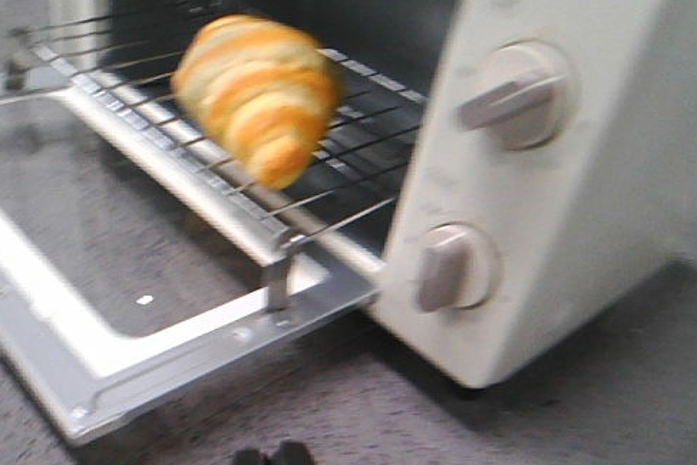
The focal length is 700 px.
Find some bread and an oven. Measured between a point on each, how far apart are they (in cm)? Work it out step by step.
Bread: at (254, 79), depth: about 32.3 cm
Oven: at (521, 155), depth: about 25.6 cm
Difference in the image plane: about 11.0 cm
Depth difference = 32.3 - 25.6 = 6.7 cm
Total distance = sqrt(difference in the image plane^2 + depth difference^2) = sqrt(11.0^2 + 6.7^2) = 12.9 cm
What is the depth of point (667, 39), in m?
0.219
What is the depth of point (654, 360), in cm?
40.6
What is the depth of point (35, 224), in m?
0.386
